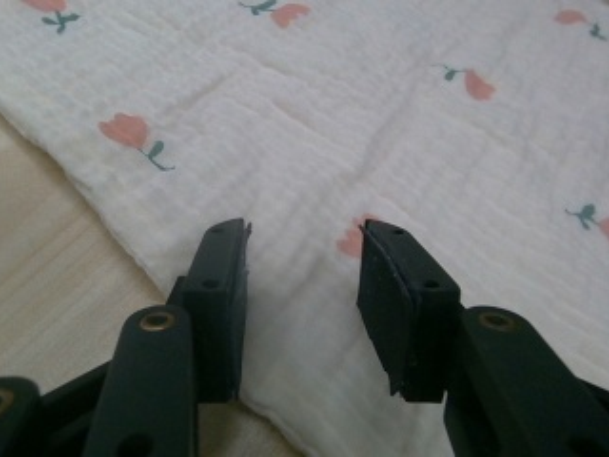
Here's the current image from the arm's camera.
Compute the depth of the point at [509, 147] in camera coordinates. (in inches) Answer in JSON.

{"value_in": 6.3}

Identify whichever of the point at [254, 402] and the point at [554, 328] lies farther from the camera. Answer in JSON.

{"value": "point at [554, 328]"}

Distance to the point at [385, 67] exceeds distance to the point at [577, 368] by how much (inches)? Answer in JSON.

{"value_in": 2.2}

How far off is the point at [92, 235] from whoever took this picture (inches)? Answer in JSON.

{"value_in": 4.3}

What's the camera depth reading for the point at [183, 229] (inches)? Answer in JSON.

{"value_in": 4.5}

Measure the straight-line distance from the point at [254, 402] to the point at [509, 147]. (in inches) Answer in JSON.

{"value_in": 5.1}

